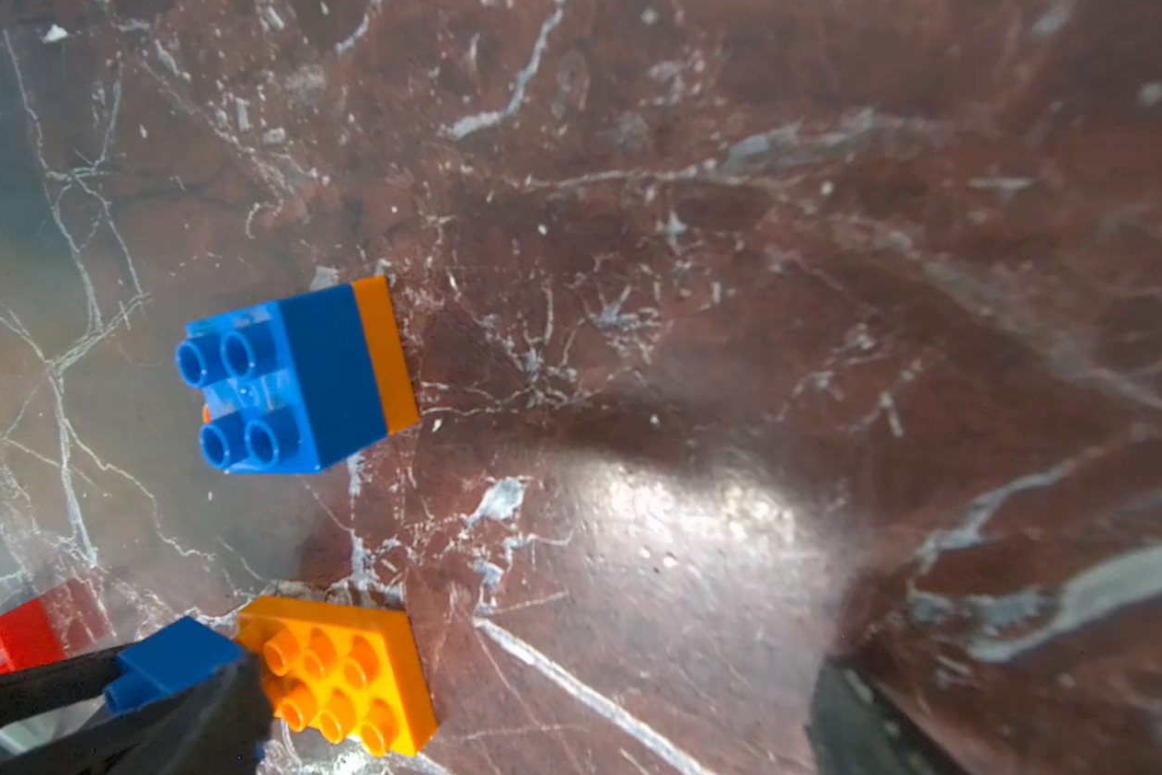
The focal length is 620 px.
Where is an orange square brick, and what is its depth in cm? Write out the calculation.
Location: (340, 655)
Endpoints: (329, 740), (346, 607)
Size in pixels = √((346 - 329)² + (740 - 607)²) = 134 px
Real size ≈ 3.5 cm
Distance from the camera = focal length × real size / size in pixels = 620 × 3.5 / 134 = 16.2 cm
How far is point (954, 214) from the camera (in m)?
0.083
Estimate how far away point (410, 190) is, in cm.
12.9
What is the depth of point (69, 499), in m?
0.255
